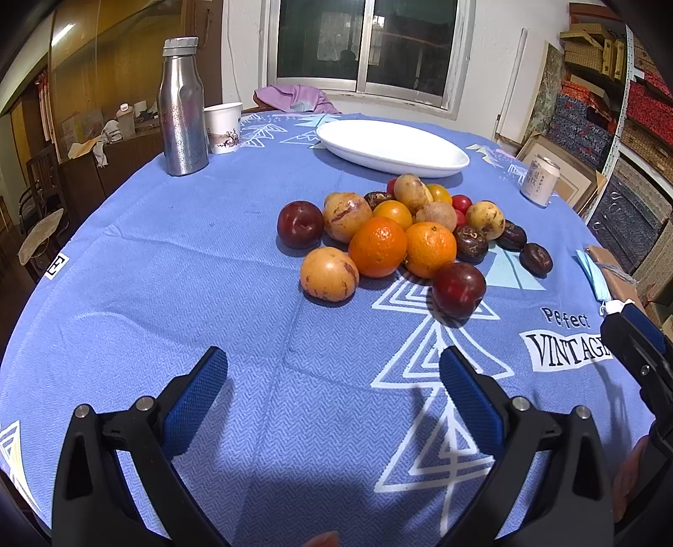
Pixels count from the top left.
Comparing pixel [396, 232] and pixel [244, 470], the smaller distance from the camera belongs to pixel [244, 470].
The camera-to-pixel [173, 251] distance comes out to 20.4 centimetres.
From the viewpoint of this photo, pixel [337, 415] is 12.5 centimetres away.
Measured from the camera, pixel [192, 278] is 18.4 centimetres away.
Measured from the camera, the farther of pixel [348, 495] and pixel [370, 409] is pixel [370, 409].
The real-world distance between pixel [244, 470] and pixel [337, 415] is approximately 5.9 centimetres.
